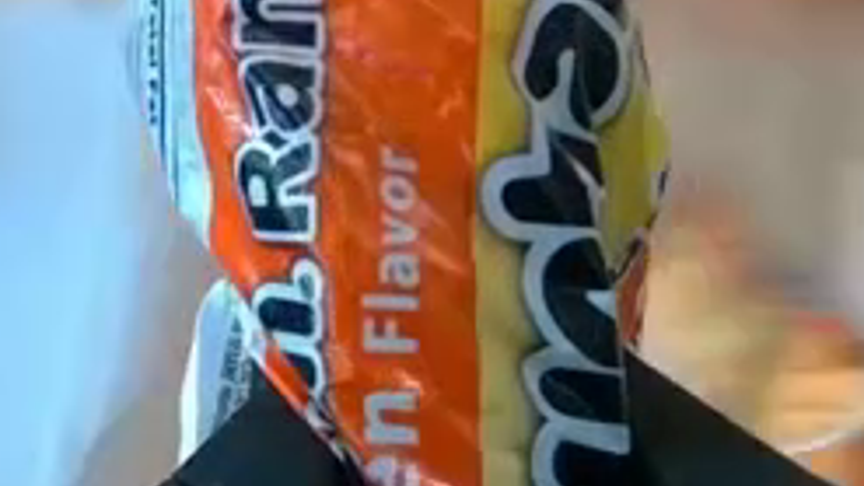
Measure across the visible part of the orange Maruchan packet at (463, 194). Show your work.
True size ≈ 3.5 cm
Edges: (220, 263), (661, 138)
Size in the image = sqrt((661 - 220)^2 + (263 - 138)^2) = 458 px
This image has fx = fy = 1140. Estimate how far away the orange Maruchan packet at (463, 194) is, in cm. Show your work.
Depth = focal length * true size / size in the image = 1140 * 3.5 / 458 = 8.7 cm
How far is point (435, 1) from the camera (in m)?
0.081
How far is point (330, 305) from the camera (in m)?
0.078
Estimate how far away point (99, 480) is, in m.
0.310
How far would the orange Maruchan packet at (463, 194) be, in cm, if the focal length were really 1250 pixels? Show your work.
Depth = focal length * true size / size in the image = 1250 * 3.5 / 458 = 9.6 cm
